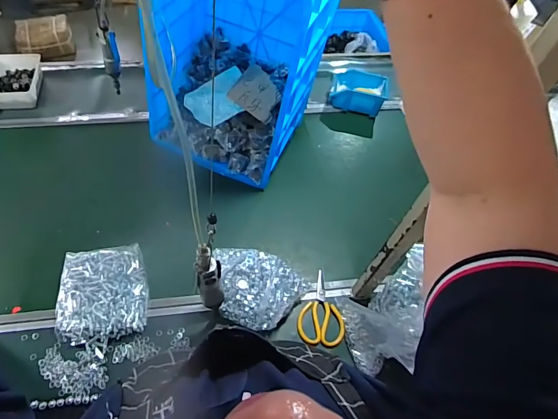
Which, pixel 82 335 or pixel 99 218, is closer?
pixel 82 335

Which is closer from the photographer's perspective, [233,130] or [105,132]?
[233,130]

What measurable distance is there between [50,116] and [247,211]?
0.76m

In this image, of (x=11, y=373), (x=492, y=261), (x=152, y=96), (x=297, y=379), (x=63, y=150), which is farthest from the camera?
(x=63, y=150)

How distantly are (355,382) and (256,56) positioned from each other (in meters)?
0.99

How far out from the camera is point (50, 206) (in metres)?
1.15

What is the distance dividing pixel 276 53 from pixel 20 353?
97.8cm

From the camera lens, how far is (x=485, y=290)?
244mm

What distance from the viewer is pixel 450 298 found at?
0.26m

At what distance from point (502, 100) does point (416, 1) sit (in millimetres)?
79

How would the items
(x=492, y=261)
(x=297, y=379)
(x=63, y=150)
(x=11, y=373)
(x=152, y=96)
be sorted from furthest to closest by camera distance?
(x=63, y=150) → (x=152, y=96) → (x=11, y=373) → (x=297, y=379) → (x=492, y=261)

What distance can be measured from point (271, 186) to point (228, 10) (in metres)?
0.50

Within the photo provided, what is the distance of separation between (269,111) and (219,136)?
156 millimetres

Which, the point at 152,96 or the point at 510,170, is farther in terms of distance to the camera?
the point at 152,96

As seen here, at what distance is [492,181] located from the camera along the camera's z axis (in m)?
0.27

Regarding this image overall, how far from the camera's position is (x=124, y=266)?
2.917ft

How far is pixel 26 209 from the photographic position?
1.11 m

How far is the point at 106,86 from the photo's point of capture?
1.21 meters

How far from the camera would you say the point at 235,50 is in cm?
109.4

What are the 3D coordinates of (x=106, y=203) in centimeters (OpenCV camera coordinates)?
(-56.5, -2.0, 119.9)

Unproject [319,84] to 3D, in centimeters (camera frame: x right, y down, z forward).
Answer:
(13.3, -42.3, 132.5)

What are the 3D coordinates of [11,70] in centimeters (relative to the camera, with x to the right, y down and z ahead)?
(-87.6, -45.4, 117.0)

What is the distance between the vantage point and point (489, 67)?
243mm
